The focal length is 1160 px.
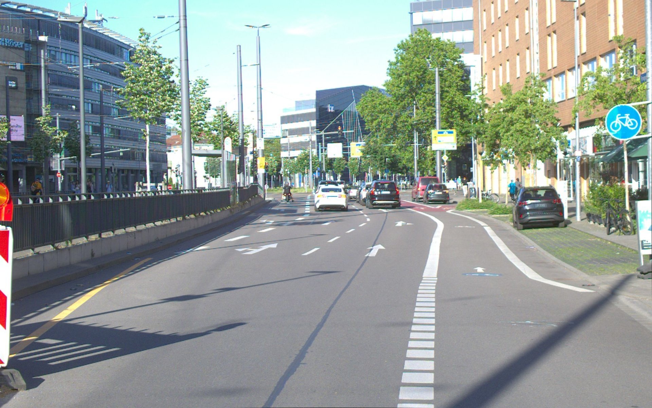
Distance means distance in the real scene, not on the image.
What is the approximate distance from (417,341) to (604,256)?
16495 mm

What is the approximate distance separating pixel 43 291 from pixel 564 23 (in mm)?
61517

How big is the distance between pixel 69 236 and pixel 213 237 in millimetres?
15089

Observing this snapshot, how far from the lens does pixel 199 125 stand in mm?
41266

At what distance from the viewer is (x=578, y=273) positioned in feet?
73.6

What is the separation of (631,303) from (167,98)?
70.9 feet

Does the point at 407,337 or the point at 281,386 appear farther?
the point at 407,337

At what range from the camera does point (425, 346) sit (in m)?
11.5

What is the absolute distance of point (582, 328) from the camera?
42.9 ft

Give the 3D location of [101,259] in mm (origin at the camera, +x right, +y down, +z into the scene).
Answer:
(-4424, 1179, 23087)

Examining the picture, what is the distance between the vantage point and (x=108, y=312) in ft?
47.4

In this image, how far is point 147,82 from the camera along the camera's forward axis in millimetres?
35878

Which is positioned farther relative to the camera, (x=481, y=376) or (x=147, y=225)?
(x=147, y=225)

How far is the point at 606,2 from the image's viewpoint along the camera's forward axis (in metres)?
62.7

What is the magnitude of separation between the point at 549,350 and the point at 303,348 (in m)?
2.39

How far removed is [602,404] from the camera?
8.47 meters

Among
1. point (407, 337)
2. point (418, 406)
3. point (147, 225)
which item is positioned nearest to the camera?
point (418, 406)

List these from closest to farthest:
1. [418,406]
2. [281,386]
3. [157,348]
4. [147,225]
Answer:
[418,406] → [281,386] → [157,348] → [147,225]

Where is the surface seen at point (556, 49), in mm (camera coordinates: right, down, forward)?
(15193, -9728, 76093)

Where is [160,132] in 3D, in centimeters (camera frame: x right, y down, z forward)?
(-503, -205, 3588)

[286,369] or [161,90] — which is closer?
[286,369]

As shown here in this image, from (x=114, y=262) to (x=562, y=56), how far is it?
2181 inches

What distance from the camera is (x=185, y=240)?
105 feet
